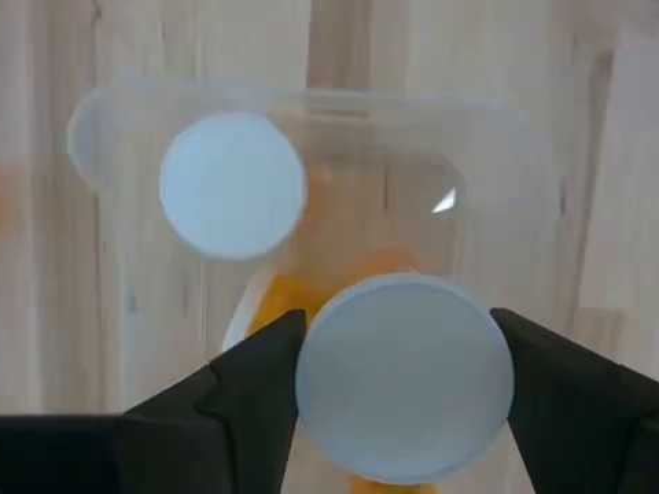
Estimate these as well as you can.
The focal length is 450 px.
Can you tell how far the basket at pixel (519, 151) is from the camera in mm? approx. 194mm
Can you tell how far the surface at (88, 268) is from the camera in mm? approx. 226mm
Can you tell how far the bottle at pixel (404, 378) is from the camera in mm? approx. 93mm
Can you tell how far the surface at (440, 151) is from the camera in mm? approx. 198mm
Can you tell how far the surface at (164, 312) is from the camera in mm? approx. 225mm
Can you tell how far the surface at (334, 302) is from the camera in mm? approx. 95mm
